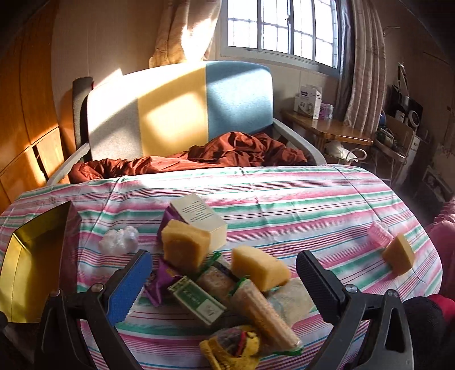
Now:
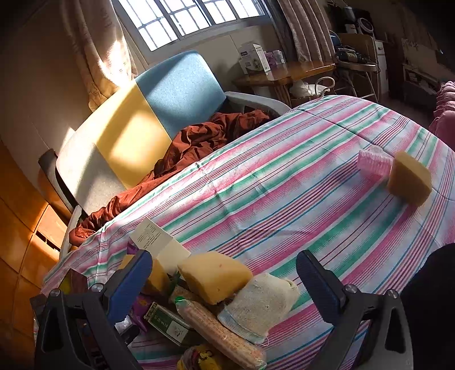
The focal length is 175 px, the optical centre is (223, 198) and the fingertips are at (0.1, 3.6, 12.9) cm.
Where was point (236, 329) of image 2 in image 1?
[280, 315]
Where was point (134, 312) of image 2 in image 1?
[157, 279]
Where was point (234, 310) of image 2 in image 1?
[283, 298]
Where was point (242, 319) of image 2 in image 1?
[287, 307]
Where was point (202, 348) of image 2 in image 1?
[247, 328]
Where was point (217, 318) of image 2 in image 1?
[268, 302]
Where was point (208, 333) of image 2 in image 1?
[264, 313]
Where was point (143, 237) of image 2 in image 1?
[190, 209]
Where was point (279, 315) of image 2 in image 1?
[306, 312]
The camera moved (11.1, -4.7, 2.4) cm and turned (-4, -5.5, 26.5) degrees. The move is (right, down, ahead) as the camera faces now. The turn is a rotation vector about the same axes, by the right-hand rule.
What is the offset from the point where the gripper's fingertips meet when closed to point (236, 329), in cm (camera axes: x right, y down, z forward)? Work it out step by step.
Same point in image 1: (280, 315)
Lens distortion: too large to triangulate
Depth ≈ 12.8 cm
Right of the camera ≈ 1.2 cm
Down from the camera ≈ 12.0 cm
From the fingertips = (right, down, depth) - fingertips = (1.2, 12.0, 12.8) - (0.1, 3.6, 12.9) = (1.1, 8.4, -0.1) cm
Between the fingers? no
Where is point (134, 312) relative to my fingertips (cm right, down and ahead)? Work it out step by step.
Same point in image 1: (157, 279)
Lens distortion: too large to triangulate
Depth ≈ 19.3 cm
Right of the camera ≈ -13.1 cm
Down from the camera ≈ 16.7 cm
From the fingertips = (right, down, depth) - fingertips = (-13.1, 16.7, 19.3) - (0.1, 3.6, 12.9) = (-13.2, 13.1, 6.4) cm
Between the fingers? no
